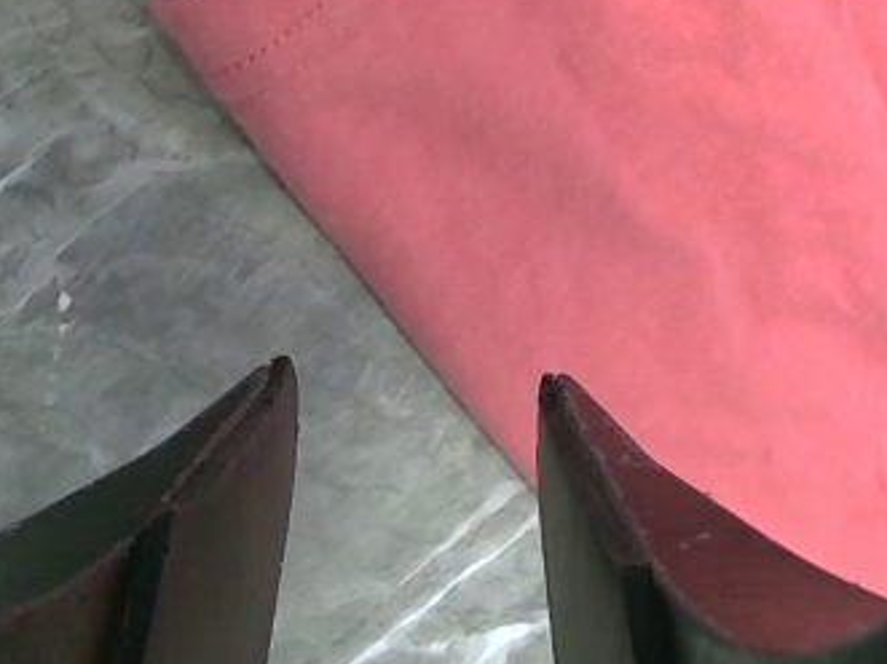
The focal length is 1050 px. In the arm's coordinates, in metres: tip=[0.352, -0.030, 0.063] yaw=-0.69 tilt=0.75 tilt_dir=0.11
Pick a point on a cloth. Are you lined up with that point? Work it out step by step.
Cloth: at (791, 46)
Spot straight below the gripper: (271, 278)
Offset right in the picture ~ 0.124 m
Offset up in the picture ~ 0.032 m
Picture right, in the arm's axes = (cos(yaw), sin(yaw)) = (cos(-0.69), sin(-0.69)) = (0.771, -0.637)
Picture up, in the arm's axes = (-sin(yaw), cos(yaw)) = (0.637, 0.771)
Move = offset right * picture right + offset up * picture up = 0.124 * (0.771, -0.637) + 0.032 * (0.637, 0.771) = (0.116, -0.054) m
New position = tip + move = (0.352, -0.030) + (0.116, -0.054) = (0.468, -0.084) m
Length of the move = sqrt(0.116**2 + (-0.054)**2) = 0.128 m
Lined up (within 0.02 m)? 0.128 >= 0.02, so no
